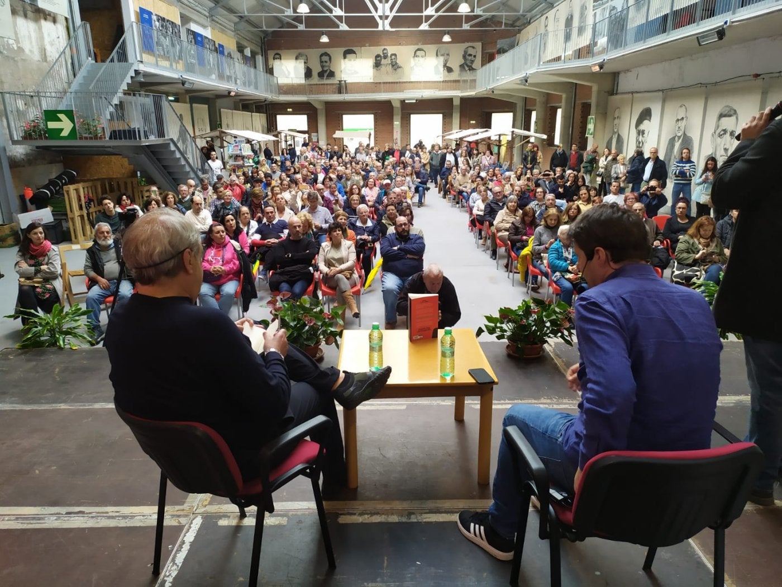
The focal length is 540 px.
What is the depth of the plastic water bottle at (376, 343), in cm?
282.8
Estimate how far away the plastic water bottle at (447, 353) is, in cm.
270.3
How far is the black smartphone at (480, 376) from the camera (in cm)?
254.5
